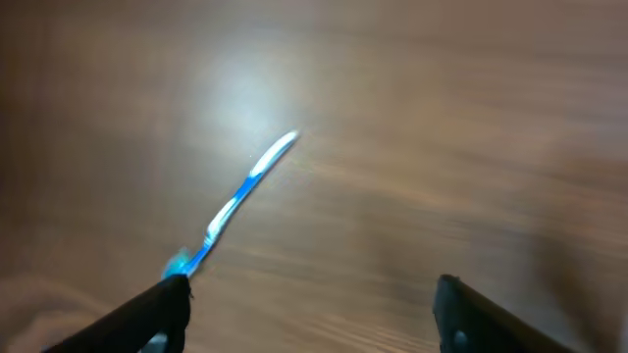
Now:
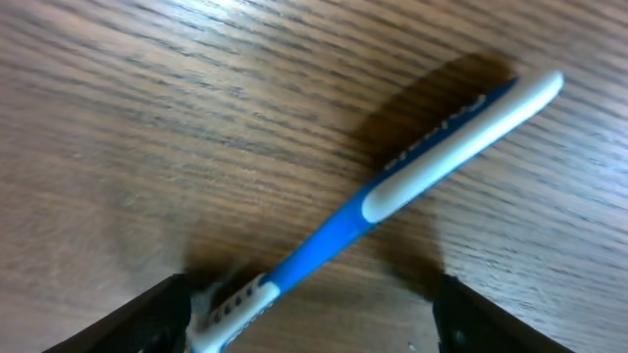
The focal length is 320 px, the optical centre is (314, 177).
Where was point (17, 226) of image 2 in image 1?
[163, 195]
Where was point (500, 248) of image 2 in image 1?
[301, 188]
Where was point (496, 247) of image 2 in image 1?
[300, 188]
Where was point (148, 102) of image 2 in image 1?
[203, 154]
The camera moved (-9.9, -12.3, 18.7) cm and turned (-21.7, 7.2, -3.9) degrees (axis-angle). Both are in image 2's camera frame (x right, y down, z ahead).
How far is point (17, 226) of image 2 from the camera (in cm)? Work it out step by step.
In image 1: (163, 195)
Lens distortion: small
With the camera's turn undone = (163, 195) rotated by (21.7, -7.2, 3.9) degrees = (102, 53)
Shift in y = 53 - 226 = -173 px
Pixels from centre = 53 - 177 = -124 px
Depth = (focal length * move down - pixels from centre * move ahead) / shift = (320 * (-12.3) - (-124) * 18.7) / (-173) = (-3936 - (-2318.8)) / (-173) = -1617.2 / (-173) = 9.3 cm
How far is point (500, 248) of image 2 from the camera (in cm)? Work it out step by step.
In image 1: (301, 188)
Lens distortion: small
With the camera's turn undone = (301, 188) rotated by (21.7, -7.2, 3.9) degrees = (261, 59)
Shift in x = 261 - 500 = -239 px
Pixels from centre = 261 - 314 = -53 px
Depth = (focal length * move right - pixels from centre * move ahead) / shift = (320 * (-9.9) - (-53) * 18.7) / (-239) = (-3168 - (-991.1)) / (-239) = -2176.9 / (-239) = 9.1 cm
